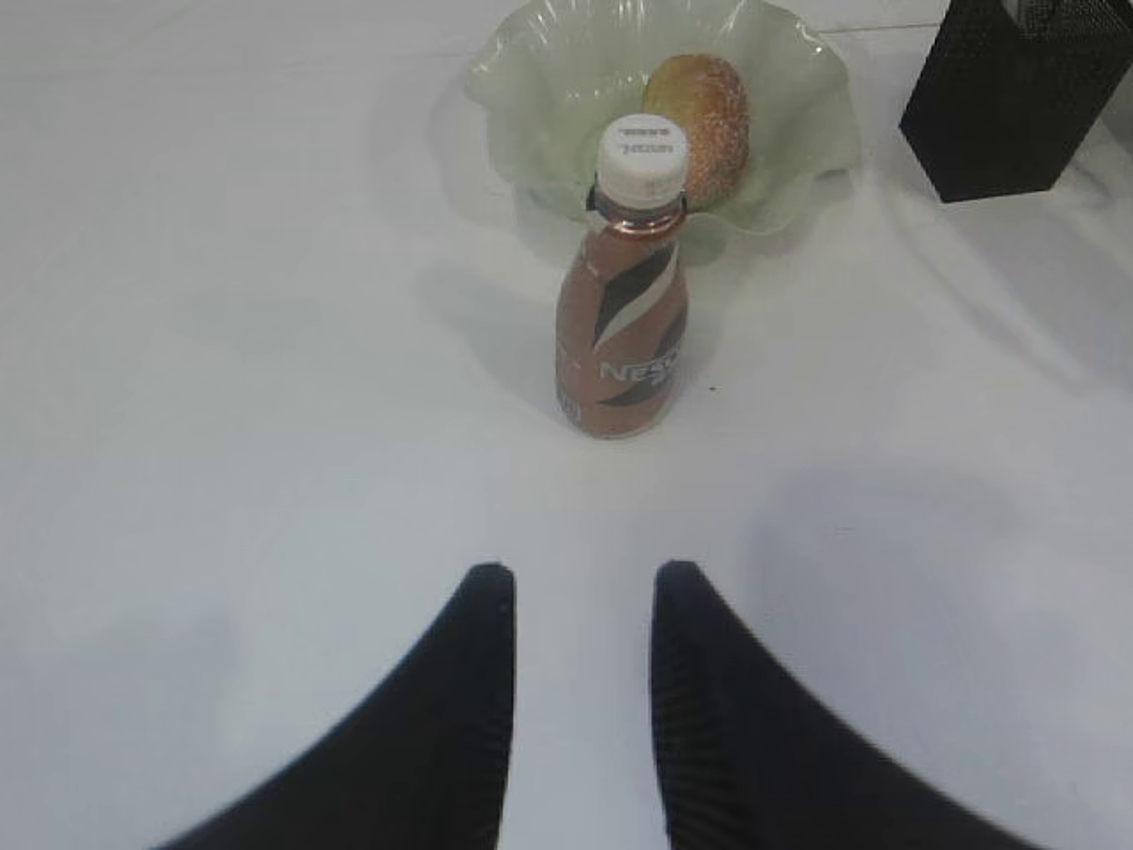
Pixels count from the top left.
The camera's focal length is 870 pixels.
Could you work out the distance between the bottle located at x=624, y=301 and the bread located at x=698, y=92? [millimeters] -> 190
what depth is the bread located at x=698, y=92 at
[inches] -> 18.8
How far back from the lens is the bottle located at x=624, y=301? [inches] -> 13.6
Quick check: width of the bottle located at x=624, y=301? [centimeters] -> 4.7
